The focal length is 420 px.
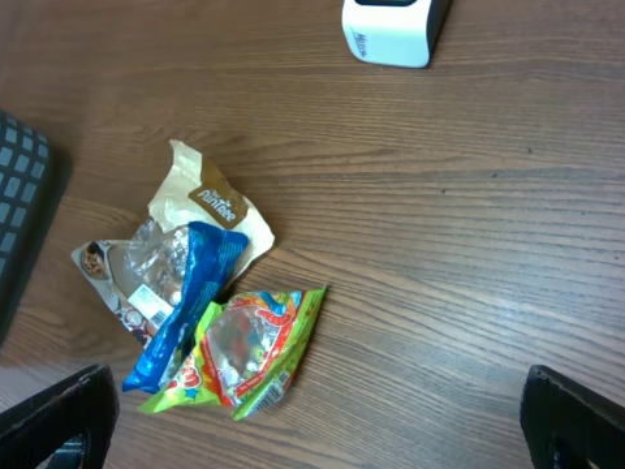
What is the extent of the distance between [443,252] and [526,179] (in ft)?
0.309

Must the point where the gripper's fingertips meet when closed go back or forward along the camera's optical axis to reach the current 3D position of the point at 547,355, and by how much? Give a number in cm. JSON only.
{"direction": "forward", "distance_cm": 22.7}

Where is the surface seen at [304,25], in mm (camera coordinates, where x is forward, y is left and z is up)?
(517, 10, 257)

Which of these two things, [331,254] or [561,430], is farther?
[331,254]

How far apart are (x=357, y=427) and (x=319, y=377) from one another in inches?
2.18

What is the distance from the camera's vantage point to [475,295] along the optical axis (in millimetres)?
355

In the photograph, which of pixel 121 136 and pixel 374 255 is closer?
pixel 374 255

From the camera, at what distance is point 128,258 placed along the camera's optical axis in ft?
1.533

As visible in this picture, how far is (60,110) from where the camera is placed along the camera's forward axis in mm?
703

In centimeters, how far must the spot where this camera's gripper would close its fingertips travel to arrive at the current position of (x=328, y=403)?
31.6

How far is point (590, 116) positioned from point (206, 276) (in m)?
0.388

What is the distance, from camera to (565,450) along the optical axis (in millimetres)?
80

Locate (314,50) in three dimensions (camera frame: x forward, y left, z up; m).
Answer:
(0.500, -0.003, 0.219)

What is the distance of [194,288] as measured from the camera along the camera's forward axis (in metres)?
0.443

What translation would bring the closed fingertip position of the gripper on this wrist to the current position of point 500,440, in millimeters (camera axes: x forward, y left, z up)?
(227, -144, -125)

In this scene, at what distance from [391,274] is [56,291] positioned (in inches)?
18.76

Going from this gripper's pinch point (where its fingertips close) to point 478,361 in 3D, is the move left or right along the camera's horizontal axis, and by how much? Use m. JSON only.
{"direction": "right", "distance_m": 0.135}

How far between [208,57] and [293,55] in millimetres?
137

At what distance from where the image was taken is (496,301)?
0.347 m

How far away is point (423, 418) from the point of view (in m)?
0.350

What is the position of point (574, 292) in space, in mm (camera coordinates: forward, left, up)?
(325, -205, -45)

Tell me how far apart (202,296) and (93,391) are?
0.372 metres

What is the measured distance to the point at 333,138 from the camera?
45.6 centimetres

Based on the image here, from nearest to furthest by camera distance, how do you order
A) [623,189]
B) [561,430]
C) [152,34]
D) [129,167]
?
[561,430], [623,189], [129,167], [152,34]

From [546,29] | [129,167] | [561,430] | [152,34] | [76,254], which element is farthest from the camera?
[152,34]

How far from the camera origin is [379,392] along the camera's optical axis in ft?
1.214

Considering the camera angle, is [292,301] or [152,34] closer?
[292,301]
